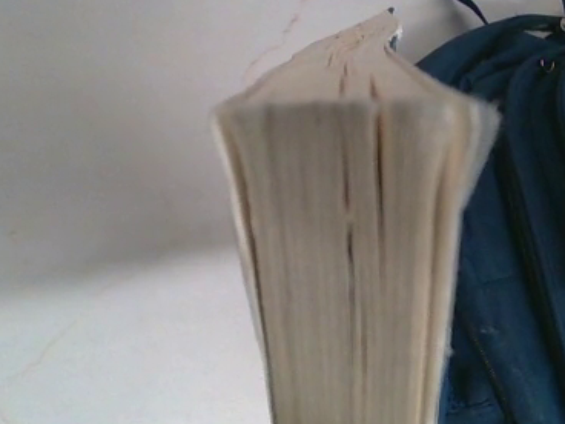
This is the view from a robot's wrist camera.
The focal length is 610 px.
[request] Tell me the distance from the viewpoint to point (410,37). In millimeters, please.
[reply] 419 mm
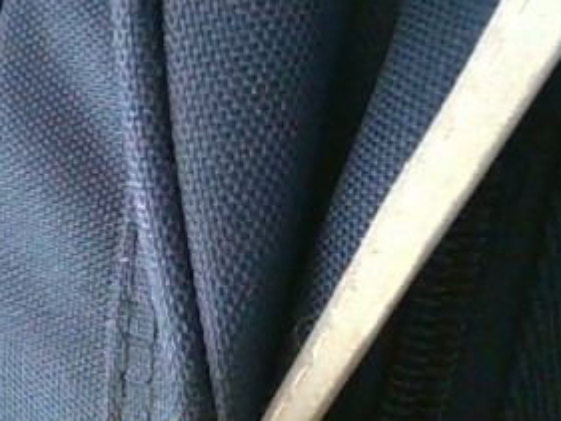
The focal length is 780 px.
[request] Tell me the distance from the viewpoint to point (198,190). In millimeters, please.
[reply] 74 mm
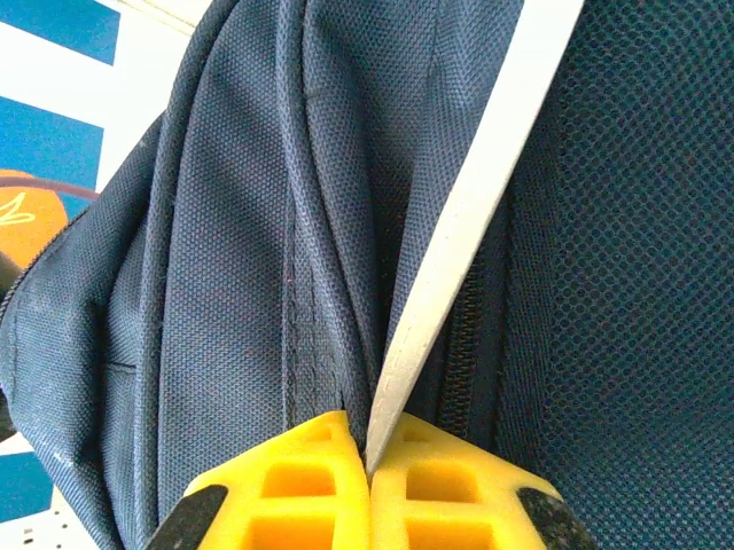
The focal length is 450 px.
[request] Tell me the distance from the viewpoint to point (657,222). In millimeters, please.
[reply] 90 mm
